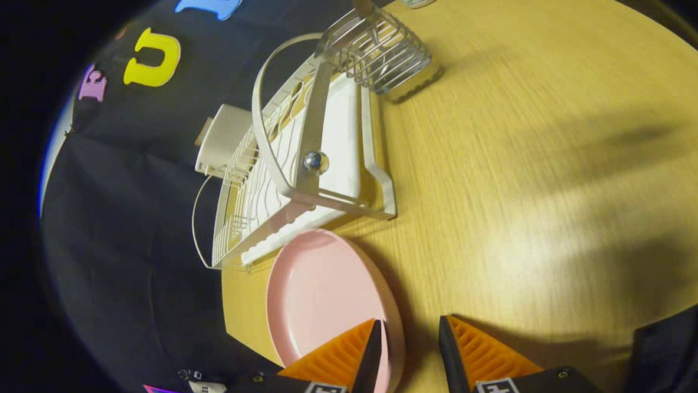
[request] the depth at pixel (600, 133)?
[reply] Roughly 8.5 cm.
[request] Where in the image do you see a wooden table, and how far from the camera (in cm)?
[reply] (571, 166), 9.9 cm
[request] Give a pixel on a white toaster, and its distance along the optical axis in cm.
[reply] I can't find the white toaster in this picture.
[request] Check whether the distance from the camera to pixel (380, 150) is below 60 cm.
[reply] Yep.
